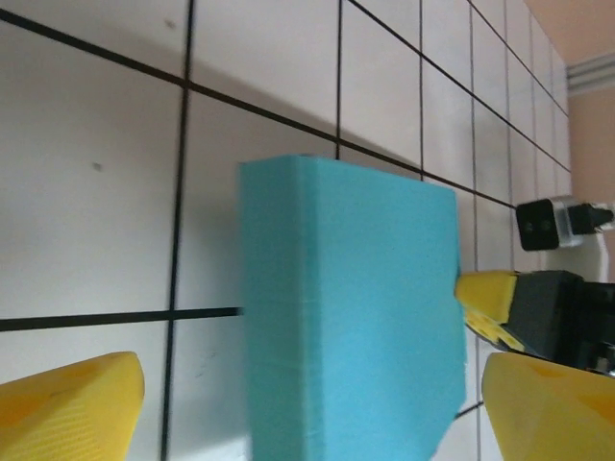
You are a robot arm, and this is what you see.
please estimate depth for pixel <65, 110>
13.4 cm.
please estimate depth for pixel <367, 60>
26.0 cm.
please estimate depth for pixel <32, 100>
12.7 cm.
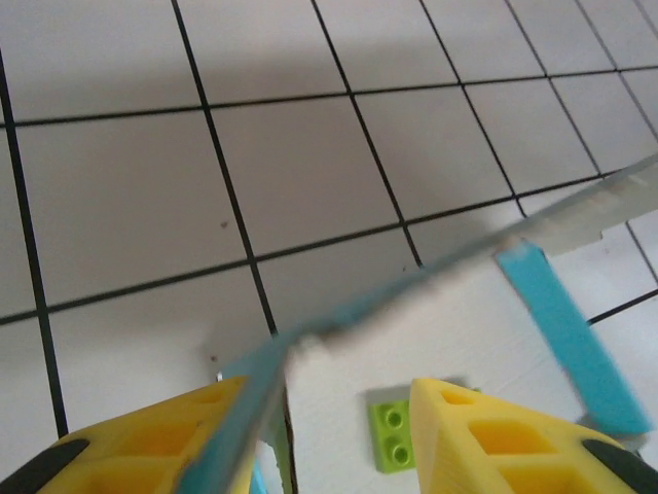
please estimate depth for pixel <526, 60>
35.6 cm.
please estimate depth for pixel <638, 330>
29.1 cm.
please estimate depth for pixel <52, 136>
21.1 cm.
